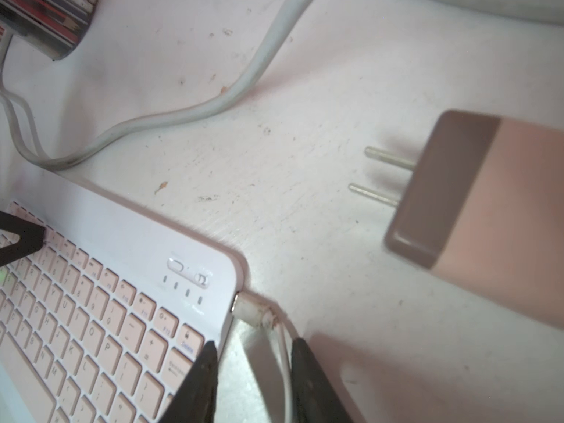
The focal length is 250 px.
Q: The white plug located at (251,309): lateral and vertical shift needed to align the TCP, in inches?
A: Left by 0.1 inches, up by 0.3 inches.
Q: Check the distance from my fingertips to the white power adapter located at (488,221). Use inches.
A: 3.2 inches.
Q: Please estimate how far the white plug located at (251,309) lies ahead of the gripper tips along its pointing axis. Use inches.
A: 0.5 inches.
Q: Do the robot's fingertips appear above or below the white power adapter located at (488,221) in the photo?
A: Below.
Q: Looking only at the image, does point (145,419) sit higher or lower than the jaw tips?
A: Lower.
